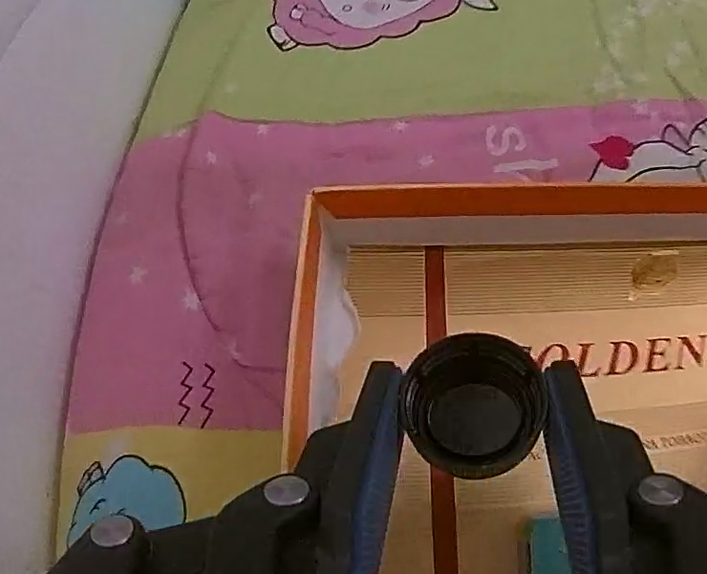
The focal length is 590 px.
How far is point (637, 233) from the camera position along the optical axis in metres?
0.179

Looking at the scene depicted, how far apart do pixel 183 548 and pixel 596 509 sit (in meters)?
0.058

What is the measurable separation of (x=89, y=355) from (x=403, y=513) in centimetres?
12.3

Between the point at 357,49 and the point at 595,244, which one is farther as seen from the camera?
the point at 357,49

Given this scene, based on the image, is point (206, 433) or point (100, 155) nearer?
point (206, 433)

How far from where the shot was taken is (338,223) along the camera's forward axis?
0.606 ft

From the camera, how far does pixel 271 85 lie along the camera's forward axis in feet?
0.812

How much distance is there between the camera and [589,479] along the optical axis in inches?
3.04

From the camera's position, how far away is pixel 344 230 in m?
0.188

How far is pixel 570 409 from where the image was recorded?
9.5 centimetres

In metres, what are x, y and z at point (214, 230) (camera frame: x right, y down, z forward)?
(-0.052, -0.020, 0.213)

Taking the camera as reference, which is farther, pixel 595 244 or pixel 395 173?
pixel 395 173

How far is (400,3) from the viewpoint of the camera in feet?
0.875

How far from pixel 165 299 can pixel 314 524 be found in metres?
0.141

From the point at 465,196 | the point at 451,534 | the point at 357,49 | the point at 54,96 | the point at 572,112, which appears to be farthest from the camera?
the point at 357,49

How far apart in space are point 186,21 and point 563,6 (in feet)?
0.652

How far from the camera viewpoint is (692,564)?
0.056 m

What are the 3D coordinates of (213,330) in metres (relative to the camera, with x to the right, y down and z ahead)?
(-0.047, 0.015, 0.194)

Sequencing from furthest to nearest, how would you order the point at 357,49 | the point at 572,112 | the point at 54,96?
the point at 357,49 > the point at 572,112 > the point at 54,96

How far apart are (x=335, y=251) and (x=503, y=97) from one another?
10.1 cm

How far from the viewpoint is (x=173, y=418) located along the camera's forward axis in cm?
18.2

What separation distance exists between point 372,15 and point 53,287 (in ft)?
0.623

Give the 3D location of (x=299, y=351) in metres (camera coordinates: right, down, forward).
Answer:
(-0.015, 0.017, 0.155)
